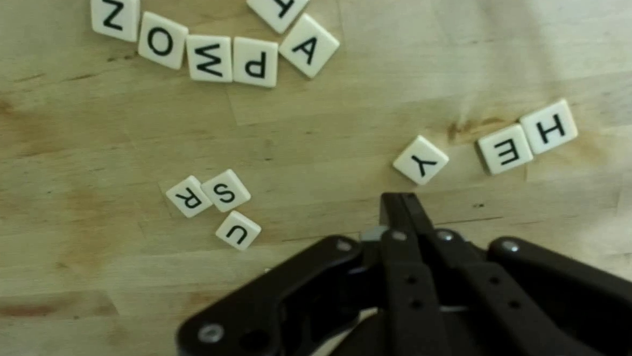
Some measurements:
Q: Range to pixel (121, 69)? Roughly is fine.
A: 181mm from the camera.
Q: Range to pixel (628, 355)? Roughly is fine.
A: 89mm from the camera.
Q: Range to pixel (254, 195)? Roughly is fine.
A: 204mm from the camera.
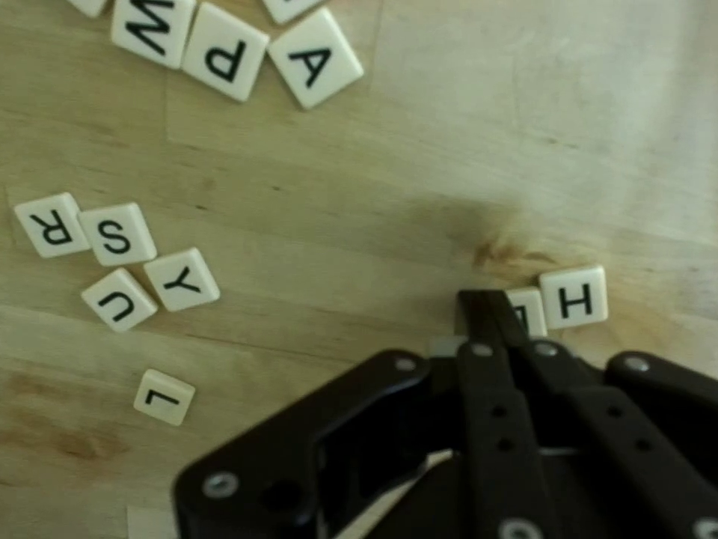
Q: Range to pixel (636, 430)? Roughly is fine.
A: 90mm from the camera.
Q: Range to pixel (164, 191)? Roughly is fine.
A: 169mm from the camera.
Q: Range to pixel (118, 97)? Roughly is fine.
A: 157mm from the camera.
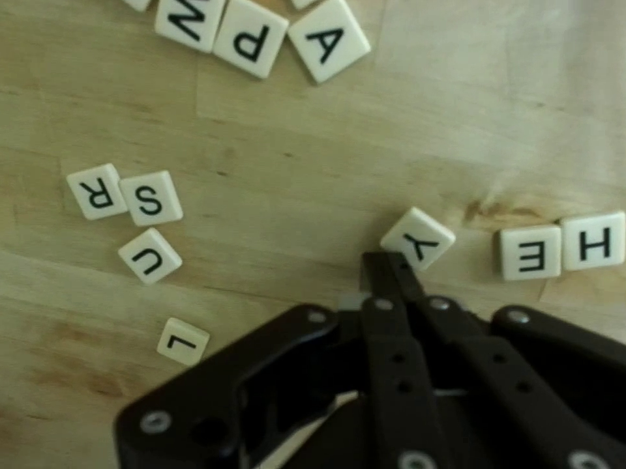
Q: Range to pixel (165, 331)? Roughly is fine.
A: 197mm from the camera.
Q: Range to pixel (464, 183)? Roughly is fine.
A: 160mm from the camera.
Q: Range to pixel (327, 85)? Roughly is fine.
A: 151mm from the camera.
